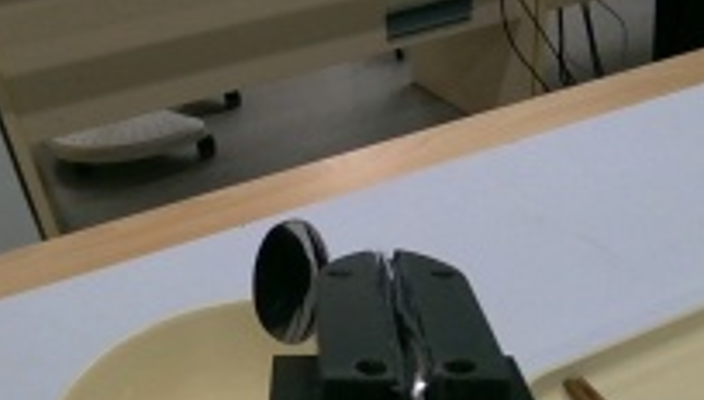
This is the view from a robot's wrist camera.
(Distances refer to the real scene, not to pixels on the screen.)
Q: How far apart, point to point, are the spot at pixel (157, 143) and the spot at pixel (443, 39)? No need to be exact. Reply in plain English.
A: Best guess: 82 cm.
Q: Depth-wise, the spot at pixel (598, 212) or the spot at pixel (443, 39): which comes first? Reply in plain English.
A: Looks like the spot at pixel (598, 212).
Q: i need the depth for the spot at pixel (170, 263)
No need to be exact. Reply in plain English.
A: Looks like 43 cm.
